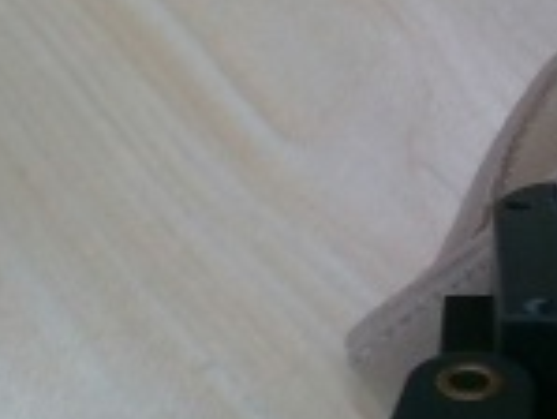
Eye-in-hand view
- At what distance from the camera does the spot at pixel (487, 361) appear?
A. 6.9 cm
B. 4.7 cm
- A.
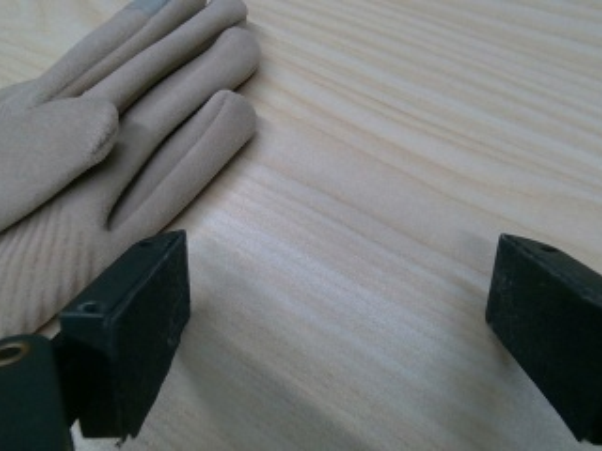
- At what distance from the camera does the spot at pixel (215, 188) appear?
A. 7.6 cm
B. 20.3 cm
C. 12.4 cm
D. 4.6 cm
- C.
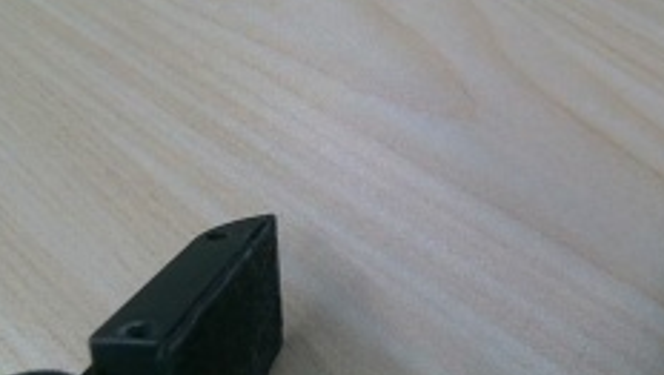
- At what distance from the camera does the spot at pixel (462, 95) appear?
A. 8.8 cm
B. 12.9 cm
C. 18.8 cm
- B.
